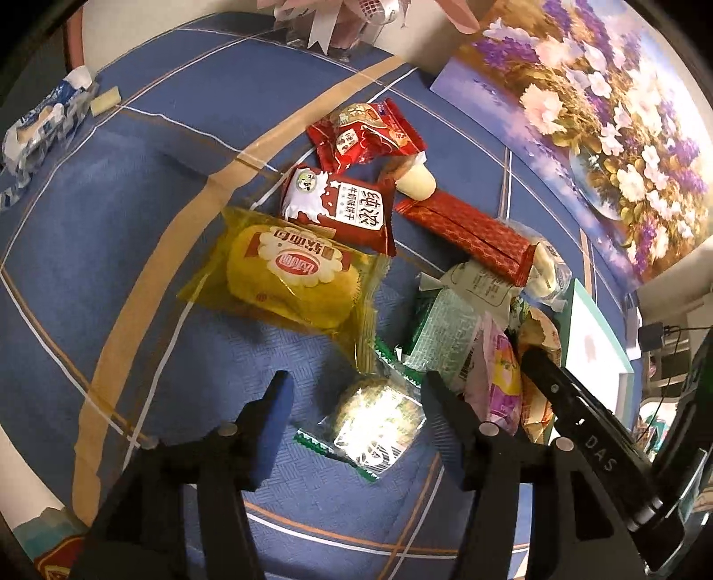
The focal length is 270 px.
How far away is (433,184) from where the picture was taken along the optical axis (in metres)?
0.209

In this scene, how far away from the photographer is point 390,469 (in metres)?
0.158

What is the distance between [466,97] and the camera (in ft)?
0.967

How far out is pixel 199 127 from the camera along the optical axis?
0.176 metres

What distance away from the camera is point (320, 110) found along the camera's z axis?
222 mm

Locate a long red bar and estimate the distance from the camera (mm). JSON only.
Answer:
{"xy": [468, 232], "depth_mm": 198}

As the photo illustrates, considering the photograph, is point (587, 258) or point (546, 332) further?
point (587, 258)

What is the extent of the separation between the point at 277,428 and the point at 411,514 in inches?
5.62

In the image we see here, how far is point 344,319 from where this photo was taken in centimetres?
13.7

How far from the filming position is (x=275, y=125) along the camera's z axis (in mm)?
200

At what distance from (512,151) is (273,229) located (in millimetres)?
405

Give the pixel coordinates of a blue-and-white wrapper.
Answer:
(40, 125)

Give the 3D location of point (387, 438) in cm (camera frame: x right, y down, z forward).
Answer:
(1.8, 7.6, 14.4)

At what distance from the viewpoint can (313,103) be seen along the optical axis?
223 millimetres

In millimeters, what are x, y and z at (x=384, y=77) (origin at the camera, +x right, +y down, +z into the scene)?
(41, -317, 282)

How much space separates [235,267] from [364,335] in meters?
0.074

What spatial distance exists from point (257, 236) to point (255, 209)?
5.3 cm

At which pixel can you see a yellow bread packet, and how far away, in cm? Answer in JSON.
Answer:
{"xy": [285, 272], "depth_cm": 12.9}

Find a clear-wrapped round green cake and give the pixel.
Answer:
(379,420)

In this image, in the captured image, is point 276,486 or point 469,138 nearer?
point 276,486

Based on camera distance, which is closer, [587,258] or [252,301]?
[252,301]

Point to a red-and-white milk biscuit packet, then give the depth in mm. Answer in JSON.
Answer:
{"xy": [343, 205], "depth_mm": 170}

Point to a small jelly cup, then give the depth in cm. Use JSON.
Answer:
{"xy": [417, 183], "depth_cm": 19.9}
